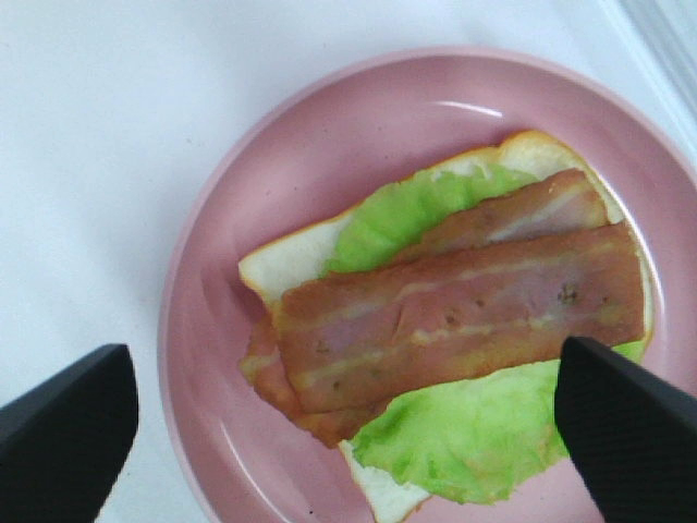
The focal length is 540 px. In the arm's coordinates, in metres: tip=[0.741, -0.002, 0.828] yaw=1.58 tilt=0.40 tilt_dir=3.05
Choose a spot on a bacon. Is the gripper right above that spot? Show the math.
Bacon: at (371, 337)
Where the gripper would land: (334, 337)
Offset right in the picture ≈ 0.013 m
Offset up in the picture ≈ 0.001 m
Picture right, in the arm's axes = (cos(yaw), sin(yaw)) = (cos(1.58), sin(1.58)) = (-0.009, 1.000)
Picture up, in the arm's axes = (-sin(yaw), cos(yaw)) = (-1.000, -0.009)
Move = offset right * picture right + offset up * picture up = 0.013 * (-0.009, 1.000) + 0.001 * (-1.000, -0.009) = (-0.001, 0.013) m
Goal = tip + move = (0.741, -0.002) + (-0.001, 0.013) = (0.740, 0.011) m
Distance to move = sqrt((-0.001)^2 + 0.013^2) = 0.013 m
Lined up (within 0.02 m)? 0.013 < 0.02, so yes
